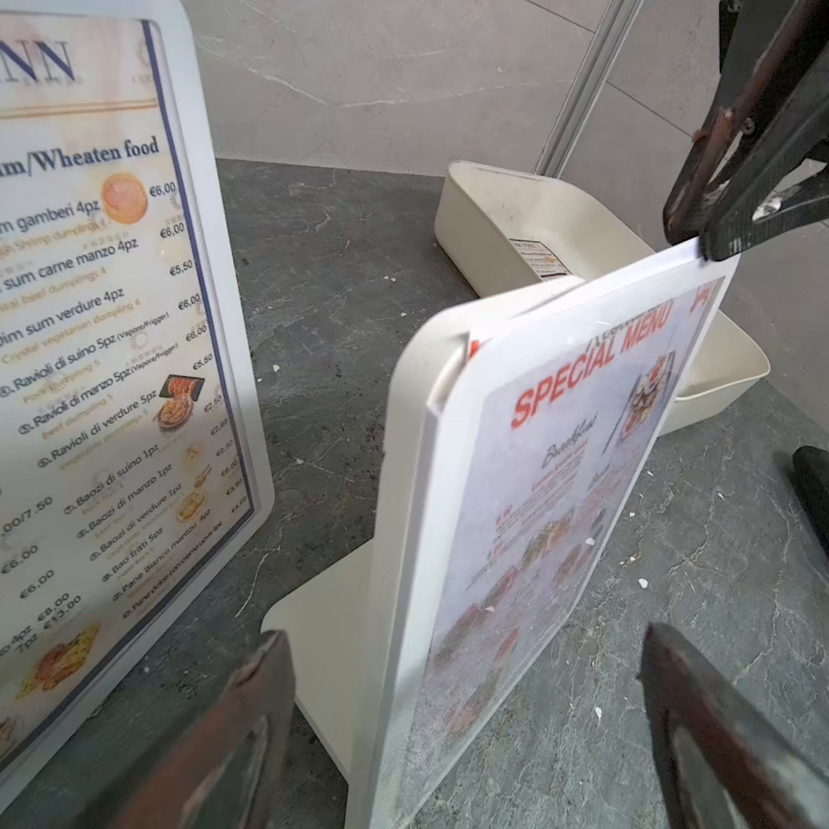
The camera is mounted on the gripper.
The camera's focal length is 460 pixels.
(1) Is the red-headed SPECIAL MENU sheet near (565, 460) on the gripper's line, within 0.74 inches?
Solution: no
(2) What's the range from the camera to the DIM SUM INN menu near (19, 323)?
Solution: ~4.8 inches
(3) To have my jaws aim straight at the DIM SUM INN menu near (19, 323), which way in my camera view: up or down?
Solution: up
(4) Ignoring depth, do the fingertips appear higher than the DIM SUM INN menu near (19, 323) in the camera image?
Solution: no
